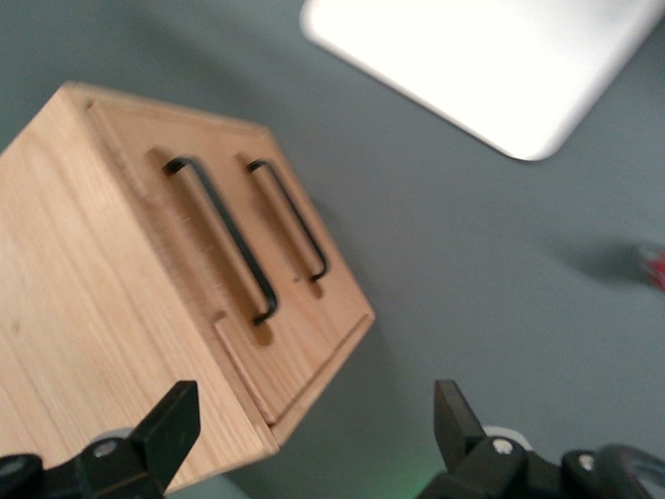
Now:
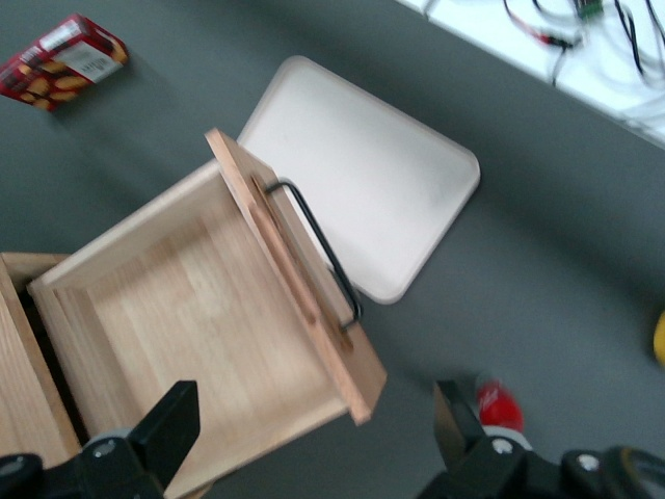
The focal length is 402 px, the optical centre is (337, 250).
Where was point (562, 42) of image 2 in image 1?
out of view
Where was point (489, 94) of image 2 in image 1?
out of view
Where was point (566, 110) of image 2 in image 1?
out of view
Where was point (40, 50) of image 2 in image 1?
out of view
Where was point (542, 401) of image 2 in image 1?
out of view
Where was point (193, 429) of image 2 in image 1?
on the gripper
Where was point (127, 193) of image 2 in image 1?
[205, 53]
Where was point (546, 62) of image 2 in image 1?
out of view
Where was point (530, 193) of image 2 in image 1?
out of view
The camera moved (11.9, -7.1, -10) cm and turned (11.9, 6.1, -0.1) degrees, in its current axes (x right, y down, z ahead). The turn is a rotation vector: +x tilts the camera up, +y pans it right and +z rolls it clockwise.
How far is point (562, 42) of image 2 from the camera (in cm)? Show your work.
In image 1: out of view, so can't triangulate
Depth by eye ~ 58.6 cm
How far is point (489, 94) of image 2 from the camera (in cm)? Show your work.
In image 1: out of view, so can't triangulate
Depth by eye ~ 60.6 cm
